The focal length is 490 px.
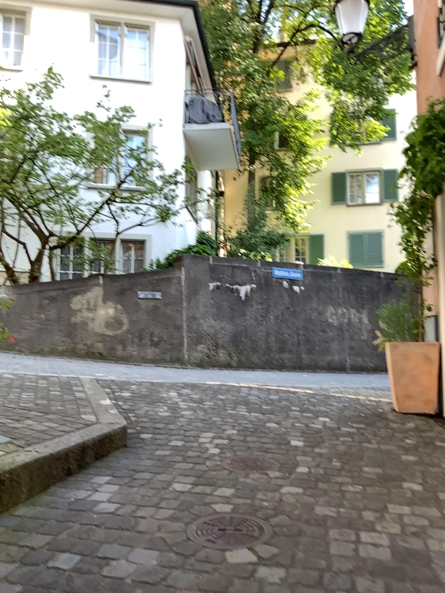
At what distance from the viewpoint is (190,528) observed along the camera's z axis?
5.77ft

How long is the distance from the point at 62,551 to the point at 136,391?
114 inches

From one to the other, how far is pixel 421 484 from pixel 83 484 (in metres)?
1.54

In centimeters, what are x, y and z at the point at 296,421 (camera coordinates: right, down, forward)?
(52, 91, 353)

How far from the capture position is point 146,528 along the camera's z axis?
69.3 inches

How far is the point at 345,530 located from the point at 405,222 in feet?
11.3

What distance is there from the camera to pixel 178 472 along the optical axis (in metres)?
2.38

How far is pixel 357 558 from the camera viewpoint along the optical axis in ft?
5.03

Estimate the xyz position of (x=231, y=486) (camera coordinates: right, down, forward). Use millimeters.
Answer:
(37, 853, 2193)

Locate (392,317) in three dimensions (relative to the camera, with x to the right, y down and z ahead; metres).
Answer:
(1.59, 0.21, 4.65)

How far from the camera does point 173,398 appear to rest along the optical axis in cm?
428

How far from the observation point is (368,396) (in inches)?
192

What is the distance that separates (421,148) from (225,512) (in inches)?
125

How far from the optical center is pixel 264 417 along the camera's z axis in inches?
144

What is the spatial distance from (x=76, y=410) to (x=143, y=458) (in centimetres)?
72

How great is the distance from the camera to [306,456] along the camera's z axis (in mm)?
2674

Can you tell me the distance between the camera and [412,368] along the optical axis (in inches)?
171
